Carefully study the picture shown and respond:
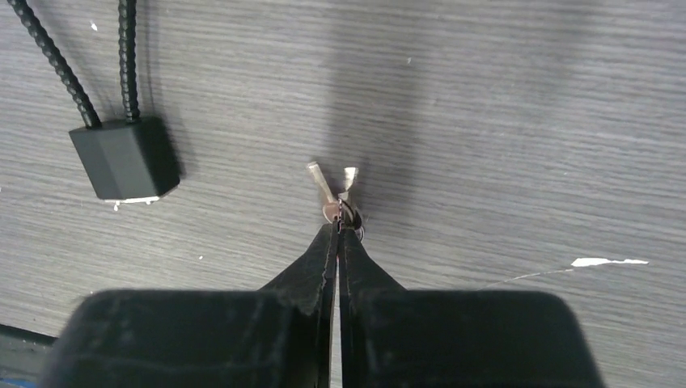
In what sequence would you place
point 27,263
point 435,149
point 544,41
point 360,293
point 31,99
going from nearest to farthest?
point 360,293
point 544,41
point 435,149
point 31,99
point 27,263

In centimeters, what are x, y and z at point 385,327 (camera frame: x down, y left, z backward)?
(1.2, -0.4, -3.2)

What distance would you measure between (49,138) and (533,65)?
0.208 metres

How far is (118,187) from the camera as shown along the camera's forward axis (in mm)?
144

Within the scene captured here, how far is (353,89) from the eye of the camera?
0.127 metres

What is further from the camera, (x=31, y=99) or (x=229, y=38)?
(x=31, y=99)

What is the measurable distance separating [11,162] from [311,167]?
0.160m

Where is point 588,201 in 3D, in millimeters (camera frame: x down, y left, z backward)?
(2, -92, -130)

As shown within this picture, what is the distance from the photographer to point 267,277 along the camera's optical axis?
0.181m

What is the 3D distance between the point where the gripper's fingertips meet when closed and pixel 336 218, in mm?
7

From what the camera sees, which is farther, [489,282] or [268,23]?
[489,282]

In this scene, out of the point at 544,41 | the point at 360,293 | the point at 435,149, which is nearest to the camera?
the point at 360,293

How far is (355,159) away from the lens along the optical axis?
0.460 ft

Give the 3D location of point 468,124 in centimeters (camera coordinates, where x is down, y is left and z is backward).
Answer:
(-2.5, -4.4, -12.5)

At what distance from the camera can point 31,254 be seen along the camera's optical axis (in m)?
0.210

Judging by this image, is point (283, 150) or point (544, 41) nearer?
point (544, 41)

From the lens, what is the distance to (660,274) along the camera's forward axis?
0.139 metres

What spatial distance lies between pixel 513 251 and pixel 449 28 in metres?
0.093

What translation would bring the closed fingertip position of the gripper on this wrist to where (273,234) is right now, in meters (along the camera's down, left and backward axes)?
(0.002, 0.031, -0.017)

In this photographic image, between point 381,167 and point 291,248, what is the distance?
6.2 cm

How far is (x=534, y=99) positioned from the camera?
11.7 cm

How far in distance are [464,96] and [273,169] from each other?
3.18 inches

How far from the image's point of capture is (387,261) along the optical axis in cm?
16.1

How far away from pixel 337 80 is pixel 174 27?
0.210ft

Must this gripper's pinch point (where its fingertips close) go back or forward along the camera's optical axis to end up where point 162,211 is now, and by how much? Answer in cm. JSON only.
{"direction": "forward", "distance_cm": 2.4}

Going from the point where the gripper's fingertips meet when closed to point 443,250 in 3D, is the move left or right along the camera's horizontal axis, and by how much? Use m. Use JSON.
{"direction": "right", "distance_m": 0.046}

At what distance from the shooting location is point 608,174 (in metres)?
0.124
